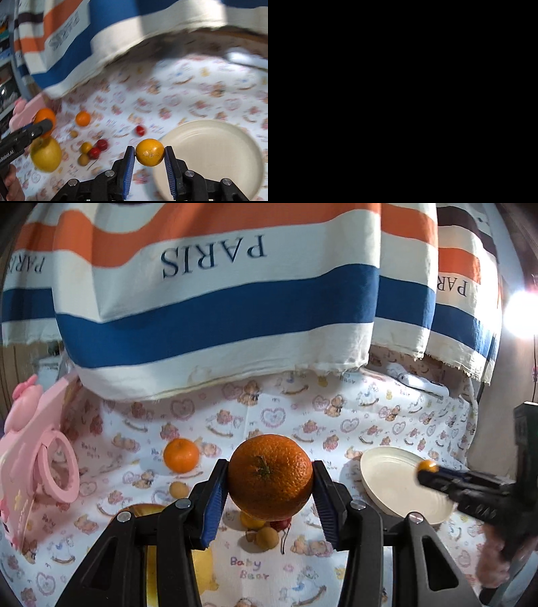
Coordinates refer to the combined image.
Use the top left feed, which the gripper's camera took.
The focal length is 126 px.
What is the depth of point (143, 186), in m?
0.179
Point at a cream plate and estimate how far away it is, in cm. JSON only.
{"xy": [221, 157], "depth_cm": 18.7}
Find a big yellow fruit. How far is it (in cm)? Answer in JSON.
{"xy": [45, 155], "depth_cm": 18.3}
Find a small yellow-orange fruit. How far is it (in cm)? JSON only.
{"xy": [150, 152], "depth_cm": 11.1}
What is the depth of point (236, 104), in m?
0.217
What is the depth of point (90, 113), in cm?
37.0
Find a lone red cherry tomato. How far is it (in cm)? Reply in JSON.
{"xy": [139, 130], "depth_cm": 26.9}
